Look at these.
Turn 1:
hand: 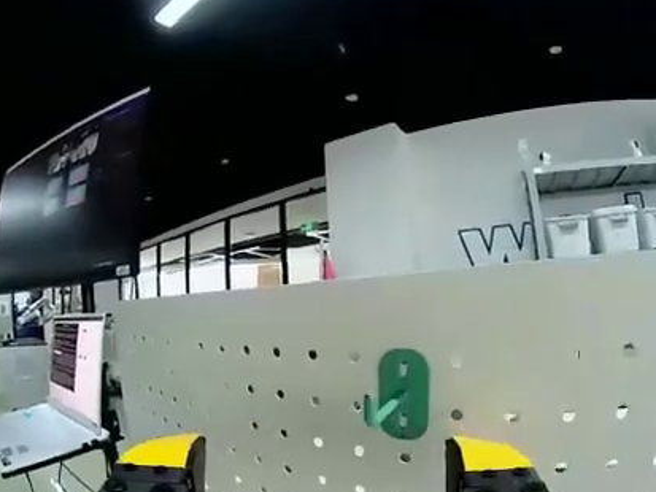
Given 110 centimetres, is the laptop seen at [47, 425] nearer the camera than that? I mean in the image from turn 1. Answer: Yes.
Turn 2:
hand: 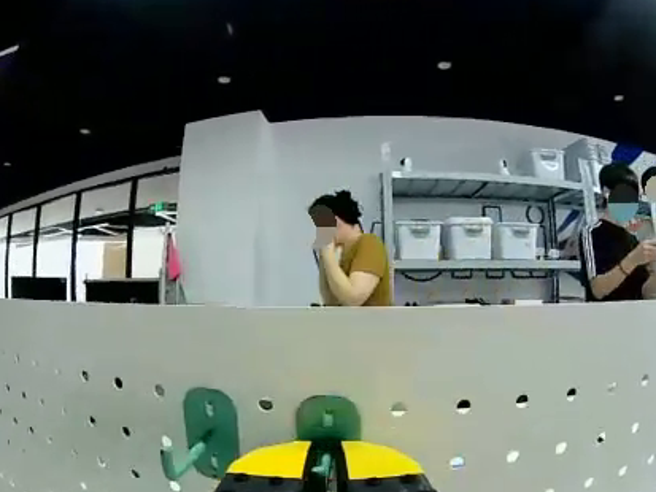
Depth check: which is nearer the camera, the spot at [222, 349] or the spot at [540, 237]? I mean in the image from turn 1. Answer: spot at [222, 349]
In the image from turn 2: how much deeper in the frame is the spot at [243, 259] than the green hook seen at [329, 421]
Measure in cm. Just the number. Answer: 244.1
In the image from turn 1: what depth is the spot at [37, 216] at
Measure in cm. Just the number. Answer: 53.7
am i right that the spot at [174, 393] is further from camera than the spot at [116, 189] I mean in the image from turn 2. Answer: No.
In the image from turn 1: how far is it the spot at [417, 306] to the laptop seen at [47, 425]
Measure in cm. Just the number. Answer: 81.4
